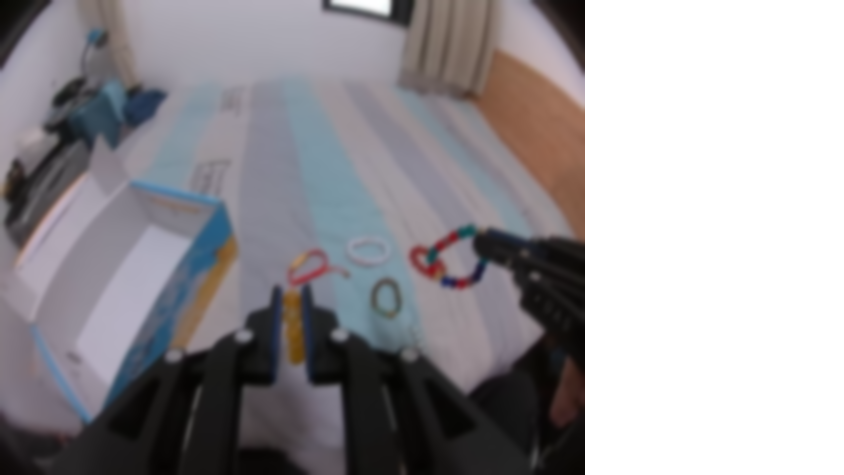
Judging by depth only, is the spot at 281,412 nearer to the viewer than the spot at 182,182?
Yes.
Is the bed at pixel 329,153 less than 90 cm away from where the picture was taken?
Yes.
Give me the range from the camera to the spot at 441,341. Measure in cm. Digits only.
28.3
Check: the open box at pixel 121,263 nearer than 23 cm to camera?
No.
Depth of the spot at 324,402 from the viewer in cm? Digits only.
24.0
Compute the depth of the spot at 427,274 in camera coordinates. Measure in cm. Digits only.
35.2
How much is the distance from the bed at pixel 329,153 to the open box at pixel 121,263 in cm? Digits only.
57.9
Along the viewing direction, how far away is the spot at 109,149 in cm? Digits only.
29.1
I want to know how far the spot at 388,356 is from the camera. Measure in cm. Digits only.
7.1
